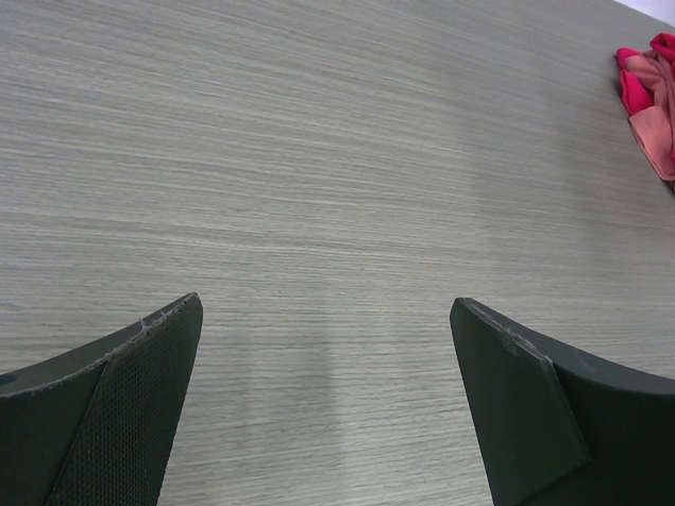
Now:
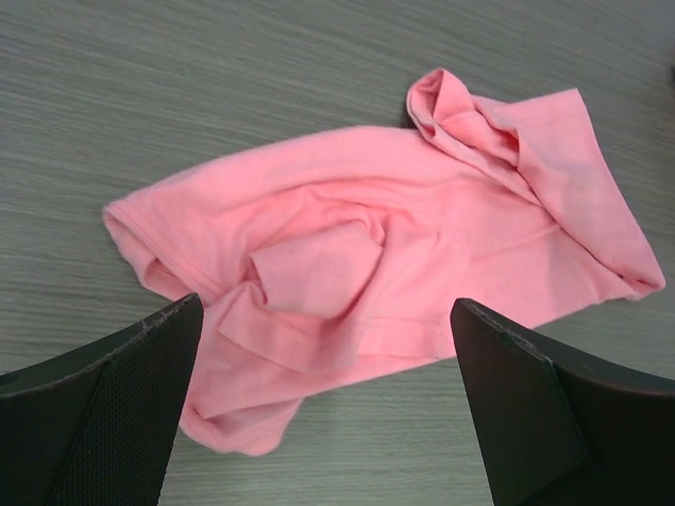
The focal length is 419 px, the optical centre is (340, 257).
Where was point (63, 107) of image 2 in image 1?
[24, 153]
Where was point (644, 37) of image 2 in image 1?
[581, 54]
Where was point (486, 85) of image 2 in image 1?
[450, 104]
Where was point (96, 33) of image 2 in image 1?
[56, 80]
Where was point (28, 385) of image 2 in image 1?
on the gripper
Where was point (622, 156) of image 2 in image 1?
[583, 159]
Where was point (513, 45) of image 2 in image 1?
[466, 66]
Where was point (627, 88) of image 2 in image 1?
[575, 98]
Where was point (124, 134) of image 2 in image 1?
[91, 174]
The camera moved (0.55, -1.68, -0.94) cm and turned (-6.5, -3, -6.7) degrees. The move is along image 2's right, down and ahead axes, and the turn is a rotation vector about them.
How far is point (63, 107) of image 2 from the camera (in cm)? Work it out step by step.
Match in image 1: (24, 153)
Lens distortion: small
Without the rotation = (24, 153) rotated by (6.5, 3, 6.7) degrees = (62, 70)
Parallax in y = 70 − 107 = -37 px
Pixels from centre = 70 − 257 = -187 px
Depth = (focal length × move down − pixels from centre × move ahead) / parallax = (419 × (-1.68) − (-187) × (-0.94)) / (-37) = (-703.92 − 175.78) / (-37) = -879.7 / (-37) = 23.8 cm
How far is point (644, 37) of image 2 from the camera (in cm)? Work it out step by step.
Match in image 1: (581, 54)
Lens distortion: small
Without the rotation = (581, 54) rotated by (6.5, 3, 6.7) degrees = (655, 18)
Parallax in y = 18 − 37 = -19 px
Pixels from centre = 18 − 257 = -239 px
Depth = (focal length × move down − pixels from centre × move ahead) / parallax = (419 × (-1.68) − (-239) × (-0.94)) / (-19) = (-703.92 − 224.66) / (-19) = -928.58 / (-19) = 48.9 cm
